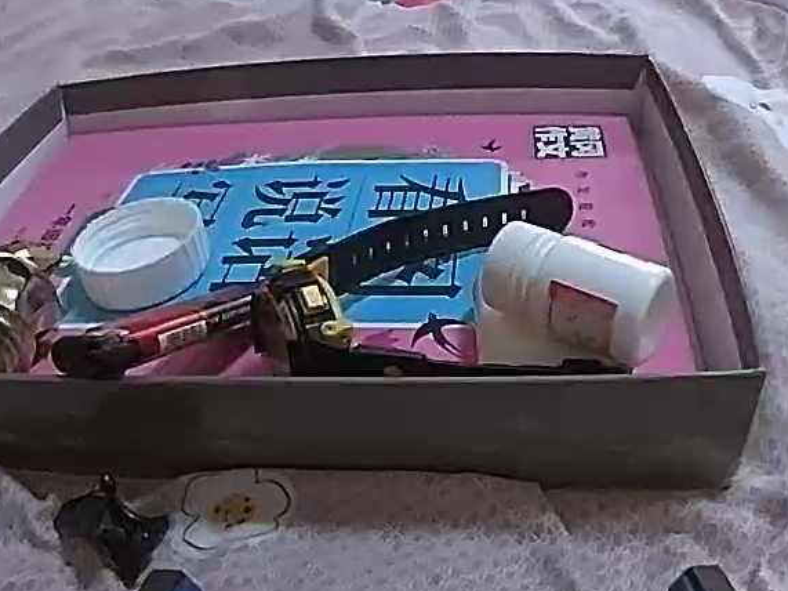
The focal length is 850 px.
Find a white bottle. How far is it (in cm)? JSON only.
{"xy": [606, 301], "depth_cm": 20.4}
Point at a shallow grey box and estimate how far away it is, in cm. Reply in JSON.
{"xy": [554, 427], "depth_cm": 21.3}
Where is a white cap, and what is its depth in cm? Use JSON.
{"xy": [140, 252], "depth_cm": 29.3}
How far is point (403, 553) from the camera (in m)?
0.215
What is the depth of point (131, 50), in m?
0.499
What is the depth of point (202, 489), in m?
0.230
